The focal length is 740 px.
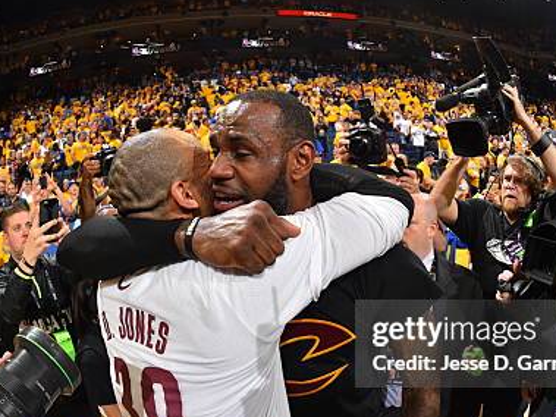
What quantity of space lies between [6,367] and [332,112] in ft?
63.7

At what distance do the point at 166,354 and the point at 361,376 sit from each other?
0.64 m

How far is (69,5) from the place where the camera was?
105 ft

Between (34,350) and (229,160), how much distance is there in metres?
0.70

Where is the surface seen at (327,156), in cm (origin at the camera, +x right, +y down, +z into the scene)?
(111, -115, 1644)

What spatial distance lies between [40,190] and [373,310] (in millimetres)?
2703

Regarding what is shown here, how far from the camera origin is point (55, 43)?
103ft

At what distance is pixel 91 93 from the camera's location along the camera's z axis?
28323 mm

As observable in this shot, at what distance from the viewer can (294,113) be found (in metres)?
1.83

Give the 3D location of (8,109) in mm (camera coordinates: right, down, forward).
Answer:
(-10309, -3770, 28308)

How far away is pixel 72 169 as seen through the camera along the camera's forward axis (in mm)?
15091

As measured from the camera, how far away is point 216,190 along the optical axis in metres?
1.79

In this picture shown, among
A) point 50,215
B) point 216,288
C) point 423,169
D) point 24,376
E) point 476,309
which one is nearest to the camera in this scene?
point 24,376

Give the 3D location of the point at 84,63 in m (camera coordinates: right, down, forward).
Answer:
(-8.05, -5.99, 30.92)

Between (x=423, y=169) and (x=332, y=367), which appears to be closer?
(x=332, y=367)

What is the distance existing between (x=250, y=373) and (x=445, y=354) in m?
1.84

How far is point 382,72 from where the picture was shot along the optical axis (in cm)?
3260

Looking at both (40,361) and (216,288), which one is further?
(216,288)

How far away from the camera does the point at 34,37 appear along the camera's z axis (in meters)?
31.1

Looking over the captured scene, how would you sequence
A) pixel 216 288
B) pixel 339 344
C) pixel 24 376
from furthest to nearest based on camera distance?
pixel 339 344
pixel 216 288
pixel 24 376

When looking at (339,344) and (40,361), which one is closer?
(40,361)

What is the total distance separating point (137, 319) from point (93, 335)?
1.52 meters

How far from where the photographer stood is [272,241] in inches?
58.1
